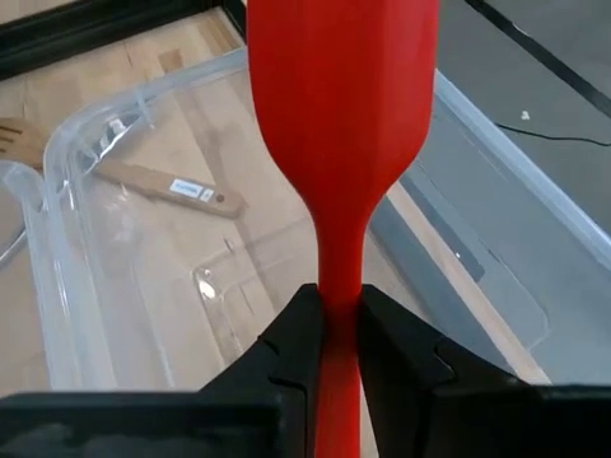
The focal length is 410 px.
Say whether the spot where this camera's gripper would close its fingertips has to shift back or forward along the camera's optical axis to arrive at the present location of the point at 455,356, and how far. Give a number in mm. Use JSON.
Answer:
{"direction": "back", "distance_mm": 42}

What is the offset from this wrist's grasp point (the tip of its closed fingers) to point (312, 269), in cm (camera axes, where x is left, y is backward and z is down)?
(0.4, -20.2, 1.1)

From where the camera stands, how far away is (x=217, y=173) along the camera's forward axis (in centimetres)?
36.5

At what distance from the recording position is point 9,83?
0.453 meters

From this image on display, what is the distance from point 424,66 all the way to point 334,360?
2.64 inches

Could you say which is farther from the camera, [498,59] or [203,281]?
[498,59]

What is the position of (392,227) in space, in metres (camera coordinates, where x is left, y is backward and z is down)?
(-0.067, -0.316, -0.001)

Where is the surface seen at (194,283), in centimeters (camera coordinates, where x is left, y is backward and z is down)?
(8.5, -31.2, 4.1)

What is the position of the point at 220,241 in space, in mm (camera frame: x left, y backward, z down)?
(68, -329, 10)

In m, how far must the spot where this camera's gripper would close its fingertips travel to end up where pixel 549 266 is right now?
0.107

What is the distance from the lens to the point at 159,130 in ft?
1.310

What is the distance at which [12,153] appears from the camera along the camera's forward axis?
0.394 metres

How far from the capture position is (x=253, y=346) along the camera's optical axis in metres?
0.071

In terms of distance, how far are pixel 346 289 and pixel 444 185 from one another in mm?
140

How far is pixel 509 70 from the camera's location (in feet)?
5.403

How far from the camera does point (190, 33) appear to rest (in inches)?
18.79

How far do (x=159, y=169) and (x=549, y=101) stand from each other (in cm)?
163.0

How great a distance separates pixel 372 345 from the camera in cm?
8.5

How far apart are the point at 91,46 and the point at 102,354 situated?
0.446 meters

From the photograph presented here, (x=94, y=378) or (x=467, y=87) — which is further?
(x=467, y=87)

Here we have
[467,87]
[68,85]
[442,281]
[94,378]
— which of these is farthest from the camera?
[467,87]

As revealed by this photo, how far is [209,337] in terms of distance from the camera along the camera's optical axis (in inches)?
11.41

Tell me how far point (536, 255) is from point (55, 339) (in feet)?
0.622

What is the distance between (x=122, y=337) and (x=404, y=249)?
21.5 centimetres

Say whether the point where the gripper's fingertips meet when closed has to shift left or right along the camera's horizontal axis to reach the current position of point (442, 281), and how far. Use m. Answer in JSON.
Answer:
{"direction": "right", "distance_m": 0.088}

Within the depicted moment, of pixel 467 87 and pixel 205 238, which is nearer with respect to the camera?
pixel 205 238

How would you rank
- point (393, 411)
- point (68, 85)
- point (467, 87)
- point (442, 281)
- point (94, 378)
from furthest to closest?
point (467, 87) > point (68, 85) > point (442, 281) > point (94, 378) > point (393, 411)
